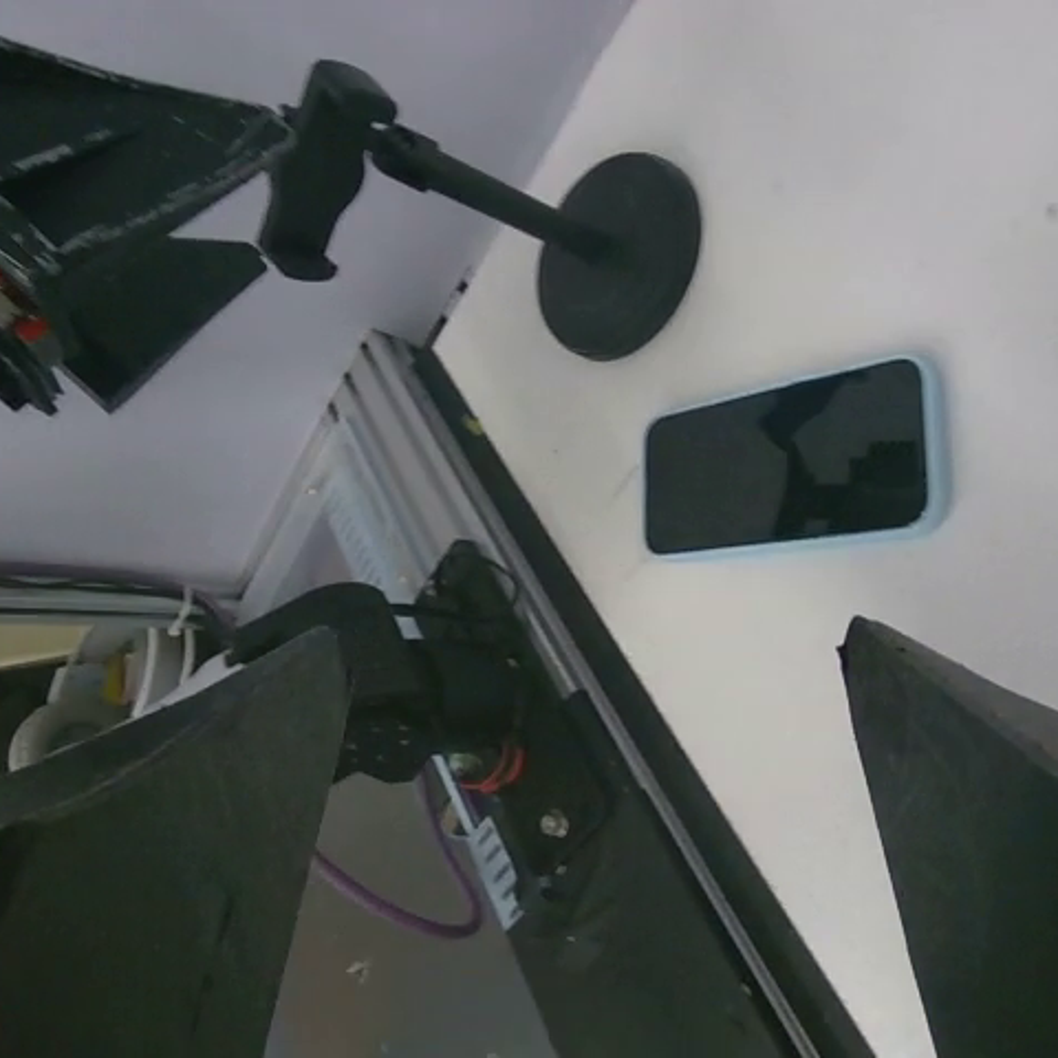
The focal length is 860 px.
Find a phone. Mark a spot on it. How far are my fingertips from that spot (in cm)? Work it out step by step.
Where the fingertips would meet: at (596, 642), depth ≈ 14.9 cm
Phone: at (825, 457), depth ≈ 36.5 cm
Forward = object depth - fingertip depth = 36.5 - 14.9 = 21.6 cm
Right of the fingertips ≈ 9.5 cm
Down from the fingertips ≈ -5.3 cm
Distance = √(forward² + right² + down²) = √(21.6² + 9.5² + (-5.3)²) = 24.2 cm
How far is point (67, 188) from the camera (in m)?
0.202
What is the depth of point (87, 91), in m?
0.212
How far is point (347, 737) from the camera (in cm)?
38.3
